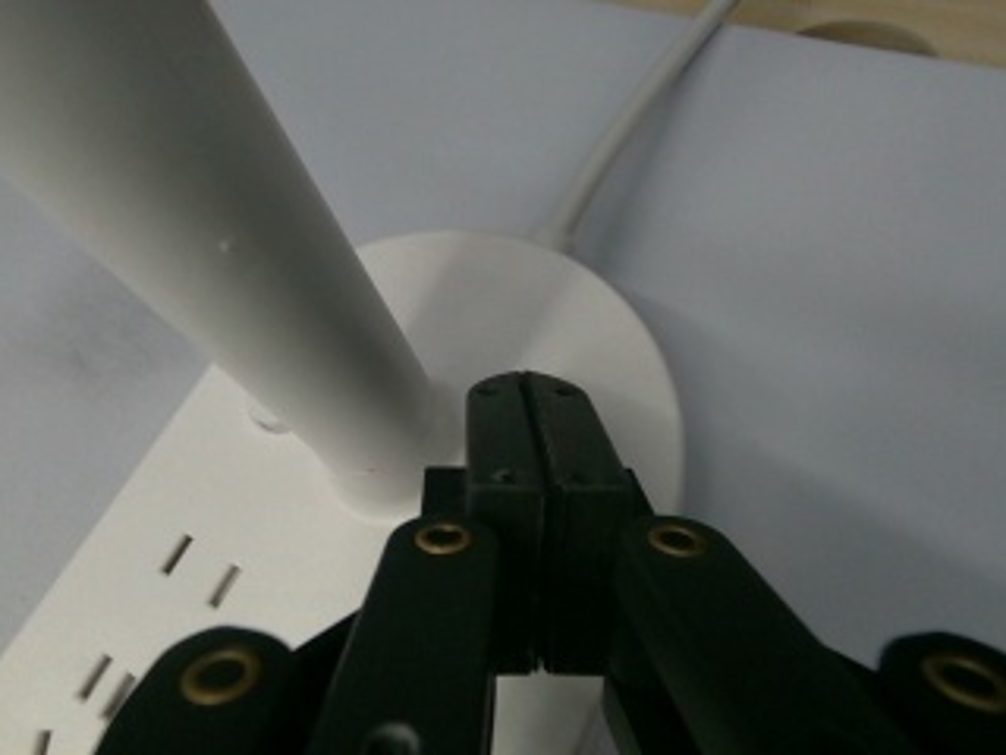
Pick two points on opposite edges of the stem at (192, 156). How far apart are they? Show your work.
Physical span: about 2.1 cm
Opposite edges: (98, 260), (257, 86)
Span in the image = sqrt((257 - 98)^2 + (260 - 86)^2) = 236 px
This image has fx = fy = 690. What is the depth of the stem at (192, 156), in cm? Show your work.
Distance from the camera = focal length * physical span / span in the image = 690 * 2.1 / 236 = 6.1 cm
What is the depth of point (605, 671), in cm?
7.3
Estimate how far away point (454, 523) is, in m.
0.069
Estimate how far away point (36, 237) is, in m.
0.228
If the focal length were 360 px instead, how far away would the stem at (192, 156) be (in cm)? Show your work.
Distance from the camera = focal length * physical span / span in the image = 360 * 2.1 / 236 = 3.2 cm
